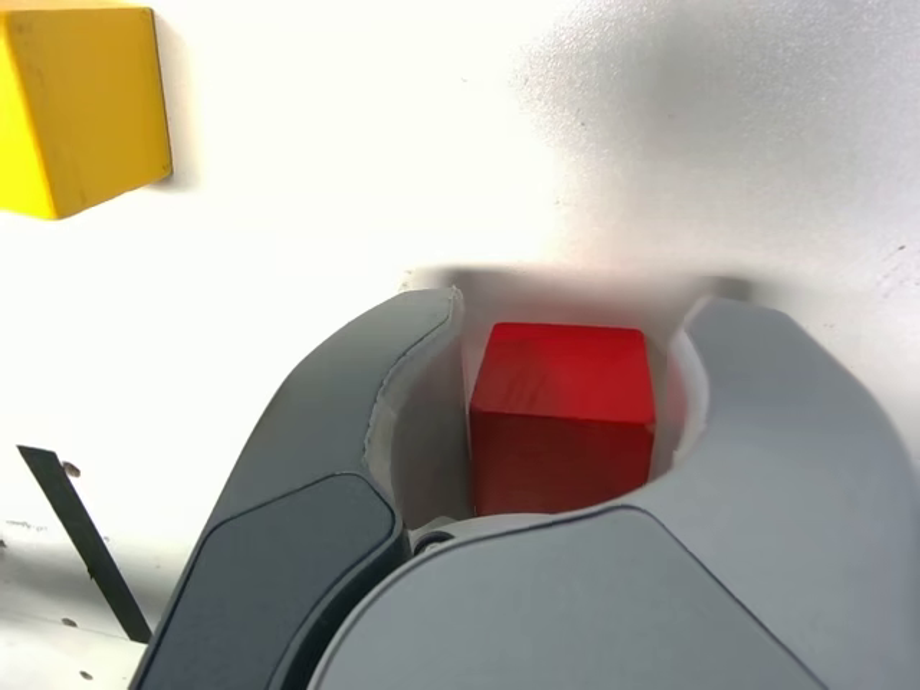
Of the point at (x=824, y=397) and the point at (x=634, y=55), the point at (x=824, y=397) is higher.
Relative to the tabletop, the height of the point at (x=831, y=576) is 9.3 cm.
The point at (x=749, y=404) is 6.6 cm above the tabletop.
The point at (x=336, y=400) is 6.9 cm above the tabletop.
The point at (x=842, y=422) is 6.8 cm above the tabletop.
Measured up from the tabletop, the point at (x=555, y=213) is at 0.0 cm.
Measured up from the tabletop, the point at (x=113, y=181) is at 2.2 cm.
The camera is 13.4 cm above the tabletop.
